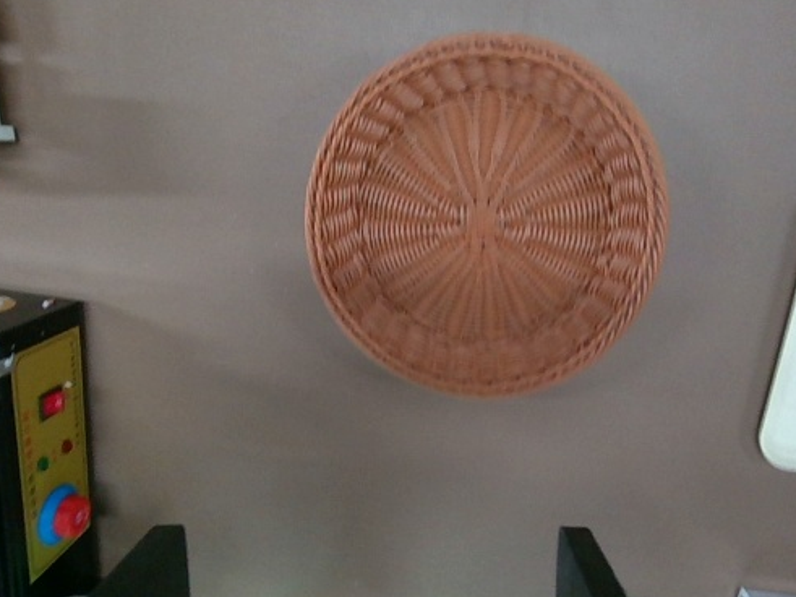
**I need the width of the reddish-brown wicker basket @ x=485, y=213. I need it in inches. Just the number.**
11.5

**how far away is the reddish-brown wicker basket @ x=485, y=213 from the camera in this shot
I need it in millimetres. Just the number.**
547

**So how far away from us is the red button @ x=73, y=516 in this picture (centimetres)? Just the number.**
62.1

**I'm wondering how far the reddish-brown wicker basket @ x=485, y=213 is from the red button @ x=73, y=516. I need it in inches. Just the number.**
19.6

